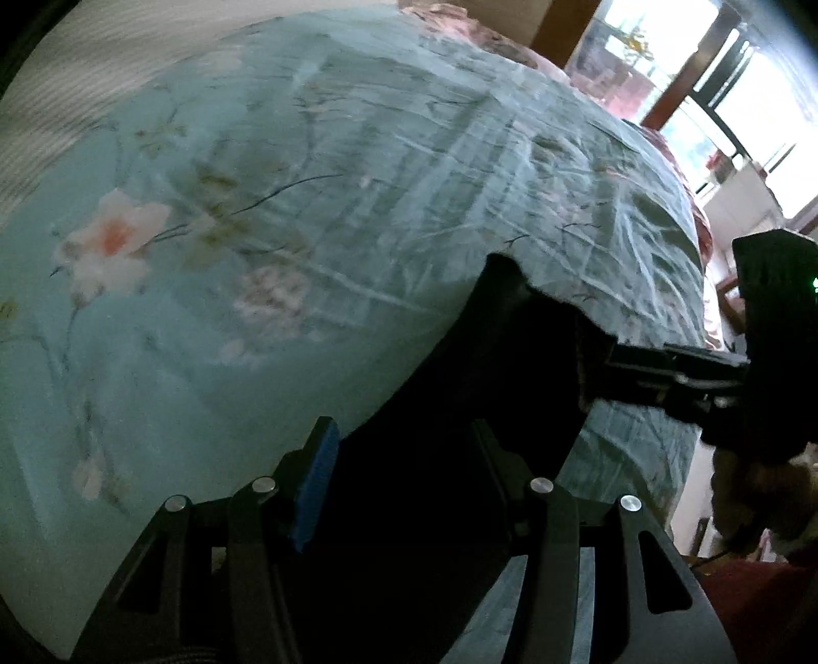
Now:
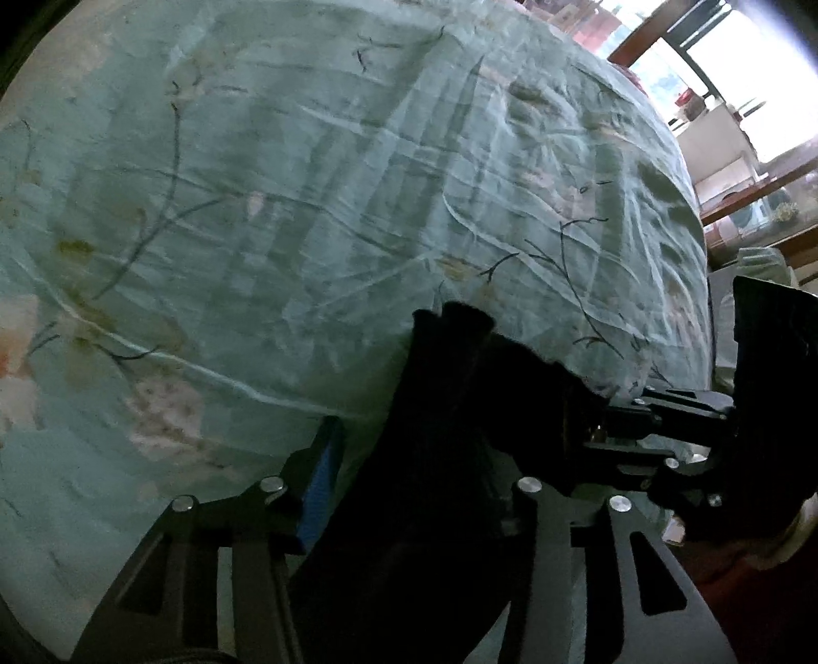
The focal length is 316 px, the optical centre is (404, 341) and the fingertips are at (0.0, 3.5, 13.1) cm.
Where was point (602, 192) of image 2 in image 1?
[599, 209]
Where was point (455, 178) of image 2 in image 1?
[490, 188]
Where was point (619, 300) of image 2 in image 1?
[609, 277]
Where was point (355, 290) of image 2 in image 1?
[424, 236]
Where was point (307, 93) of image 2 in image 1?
[397, 125]
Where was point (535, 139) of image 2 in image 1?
[549, 172]
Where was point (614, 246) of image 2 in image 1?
[605, 242]
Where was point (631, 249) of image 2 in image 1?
[620, 247]
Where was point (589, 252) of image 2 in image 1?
[585, 243]
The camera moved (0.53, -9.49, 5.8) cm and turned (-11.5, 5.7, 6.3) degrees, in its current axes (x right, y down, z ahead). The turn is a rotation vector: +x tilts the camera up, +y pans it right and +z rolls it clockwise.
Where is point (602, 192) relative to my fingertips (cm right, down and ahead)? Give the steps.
Same point in image 1: (599, 209)
Lens distortion: too large to triangulate
Depth by eye ≈ 19.2 cm
Right of the camera ≈ 15.6 cm
Down from the camera ≈ -11.7 cm
From the fingertips = (right, down, depth) - fingertips = (15.6, -11.7, 19.2) - (0.0, 3.5, 13.1) = (15.6, -15.2, 6.1) cm
Between the fingers? no
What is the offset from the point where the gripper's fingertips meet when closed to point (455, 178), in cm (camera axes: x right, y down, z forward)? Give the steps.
Same point in image 1: (490, 188)
Lens distortion: too large to triangulate
Depth by eye ≈ 16.3 cm
Right of the camera ≈ 3.0 cm
Down from the camera ≈ -9.4 cm
From the fingertips = (right, down, depth) - fingertips = (3.0, -9.4, 16.3) - (0.0, 3.5, 13.1) = (3.0, -12.9, 3.2) cm
Between the fingers? no
